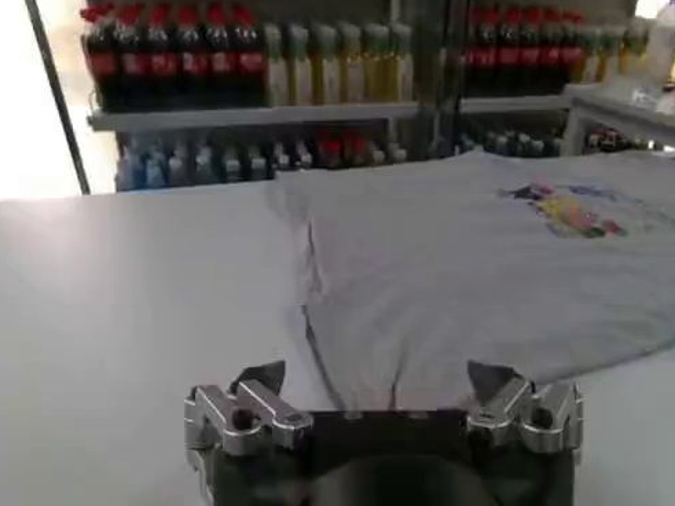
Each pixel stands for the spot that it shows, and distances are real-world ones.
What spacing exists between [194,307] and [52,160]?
5.992ft

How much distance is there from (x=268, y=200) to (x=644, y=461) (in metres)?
0.413

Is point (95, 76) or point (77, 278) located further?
point (95, 76)

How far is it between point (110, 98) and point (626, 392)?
4.214 feet

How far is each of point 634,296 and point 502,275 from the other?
101 mm

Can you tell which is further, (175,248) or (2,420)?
(175,248)

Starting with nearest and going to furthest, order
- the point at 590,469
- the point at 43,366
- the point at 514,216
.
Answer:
the point at 590,469 → the point at 43,366 → the point at 514,216

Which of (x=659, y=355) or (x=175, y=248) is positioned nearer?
(x=659, y=355)

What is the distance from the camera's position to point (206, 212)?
1.611 ft

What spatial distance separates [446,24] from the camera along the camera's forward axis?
1141 mm

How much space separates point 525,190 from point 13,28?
1.837 m

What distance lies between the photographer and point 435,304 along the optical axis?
1.123 ft

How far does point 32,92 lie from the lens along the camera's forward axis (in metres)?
1.687

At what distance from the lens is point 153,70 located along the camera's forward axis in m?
1.157

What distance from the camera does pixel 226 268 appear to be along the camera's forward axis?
0.389 meters

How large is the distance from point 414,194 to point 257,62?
0.845 metres

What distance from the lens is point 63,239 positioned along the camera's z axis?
43.7 cm

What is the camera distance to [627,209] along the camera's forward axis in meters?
0.497

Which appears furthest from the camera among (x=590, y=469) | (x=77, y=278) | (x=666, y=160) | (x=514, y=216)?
(x=666, y=160)

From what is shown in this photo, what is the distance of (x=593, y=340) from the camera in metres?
0.301

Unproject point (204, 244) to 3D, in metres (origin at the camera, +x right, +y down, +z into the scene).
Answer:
(-0.125, -0.008, 0.429)

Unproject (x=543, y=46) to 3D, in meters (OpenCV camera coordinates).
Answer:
(0.619, -0.620, 1.342)

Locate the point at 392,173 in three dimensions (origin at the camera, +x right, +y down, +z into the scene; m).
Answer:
(0.071, -0.102, 0.586)
